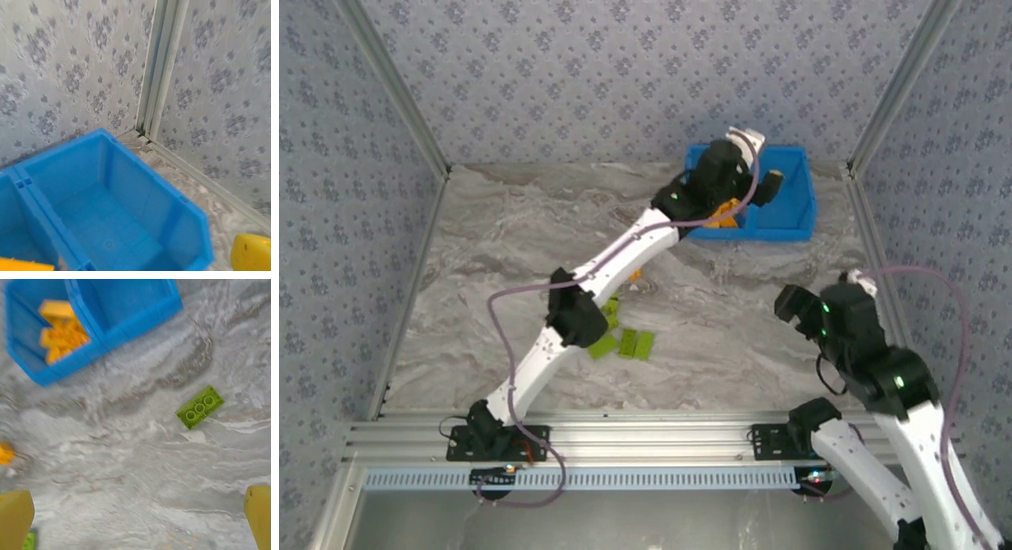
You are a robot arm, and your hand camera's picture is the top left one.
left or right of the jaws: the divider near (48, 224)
Left for the divider near (48, 224).

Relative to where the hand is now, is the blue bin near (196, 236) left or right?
Right, judging by the image.

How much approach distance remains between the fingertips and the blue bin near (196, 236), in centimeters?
Estimated 16.7 centimeters.

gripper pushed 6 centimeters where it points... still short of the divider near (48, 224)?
Yes.

